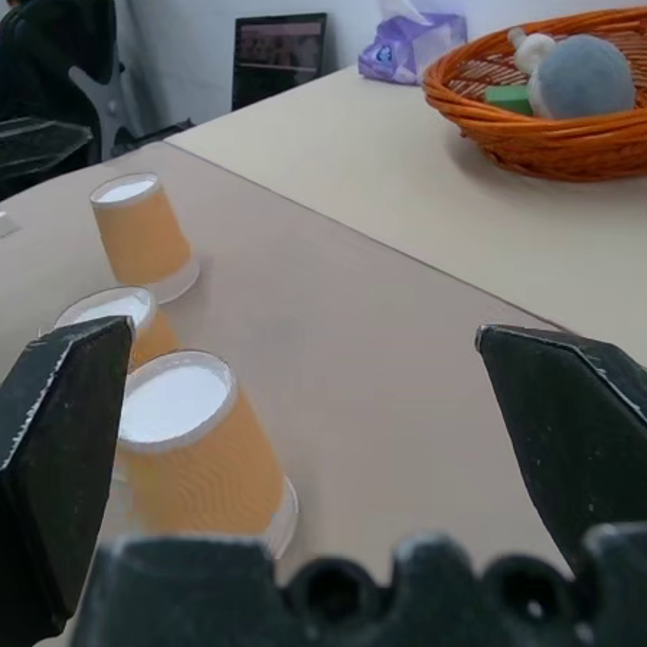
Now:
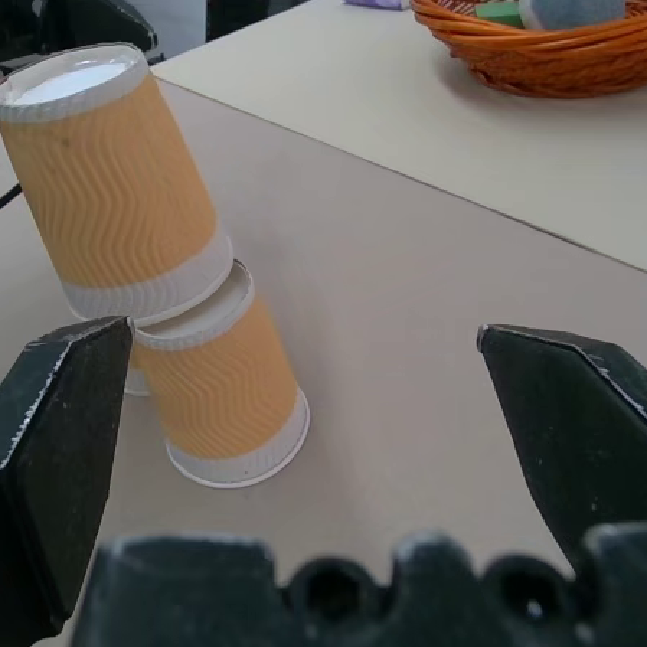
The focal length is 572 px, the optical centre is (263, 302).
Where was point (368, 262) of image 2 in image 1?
[367, 349]
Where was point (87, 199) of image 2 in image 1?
moved
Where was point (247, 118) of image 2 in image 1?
[260, 192]
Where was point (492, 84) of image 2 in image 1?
[502, 164]
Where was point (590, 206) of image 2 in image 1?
[597, 298]
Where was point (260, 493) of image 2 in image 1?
hidden
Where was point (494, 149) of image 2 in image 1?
[502, 232]
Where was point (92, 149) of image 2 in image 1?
moved
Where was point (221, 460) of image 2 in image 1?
hidden
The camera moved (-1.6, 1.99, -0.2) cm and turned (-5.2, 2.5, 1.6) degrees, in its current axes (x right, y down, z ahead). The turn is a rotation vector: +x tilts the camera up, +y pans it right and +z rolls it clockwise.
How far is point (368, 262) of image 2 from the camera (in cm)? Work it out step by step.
Match in image 1: (367, 349)
Lens distortion: small
Without the rotation = (367, 349) rotated by (5.2, -2.5, -1.6) degrees = (342, 294)
Shift in y = 294 - 262 = 32 px
Pixels from centre = 294 - 302 = -8 px
Depth = (focal length × move down - pixels from centre × move ahead) / shift = (572 × 1.99 - (-8) × (-0.2)) / 32 = (1138.28 - 1.6) / 32 = 1136.68 / 32 = 35.5 cm
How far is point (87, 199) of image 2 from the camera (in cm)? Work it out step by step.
Match in image 1: it moved, so can't triangulate
Estimated depth ≈ 17.9 cm
